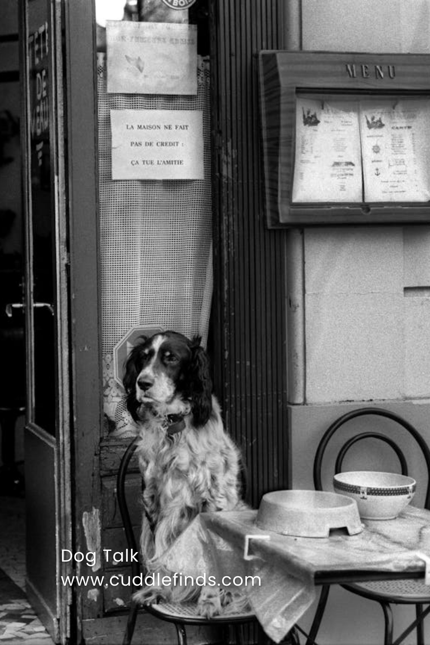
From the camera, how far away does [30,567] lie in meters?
5.01

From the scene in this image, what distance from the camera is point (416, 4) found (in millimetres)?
4449

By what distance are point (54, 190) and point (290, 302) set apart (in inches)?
44.4

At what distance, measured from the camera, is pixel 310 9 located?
4.32 m

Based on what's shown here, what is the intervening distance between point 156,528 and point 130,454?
0.31 meters

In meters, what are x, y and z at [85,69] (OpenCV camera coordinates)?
(-0.56, -1.09, 4.29)

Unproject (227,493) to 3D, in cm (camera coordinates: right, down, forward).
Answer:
(5, 65, 379)

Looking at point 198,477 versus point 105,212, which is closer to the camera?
point 198,477

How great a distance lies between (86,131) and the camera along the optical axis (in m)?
4.29

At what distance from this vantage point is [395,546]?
3029mm

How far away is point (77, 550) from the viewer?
433 cm

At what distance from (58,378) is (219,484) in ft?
3.12

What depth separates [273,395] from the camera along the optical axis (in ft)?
14.1

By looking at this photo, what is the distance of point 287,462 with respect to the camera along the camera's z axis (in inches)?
171

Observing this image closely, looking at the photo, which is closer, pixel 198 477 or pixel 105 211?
pixel 198 477

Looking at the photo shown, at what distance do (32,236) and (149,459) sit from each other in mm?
1523

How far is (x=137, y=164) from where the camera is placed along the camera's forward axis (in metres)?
4.46

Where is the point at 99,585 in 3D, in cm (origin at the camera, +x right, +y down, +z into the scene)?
(-50, 115, 434)

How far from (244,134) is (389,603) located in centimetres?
204

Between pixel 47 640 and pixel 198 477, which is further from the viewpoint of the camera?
pixel 47 640

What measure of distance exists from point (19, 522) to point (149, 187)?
3164 millimetres
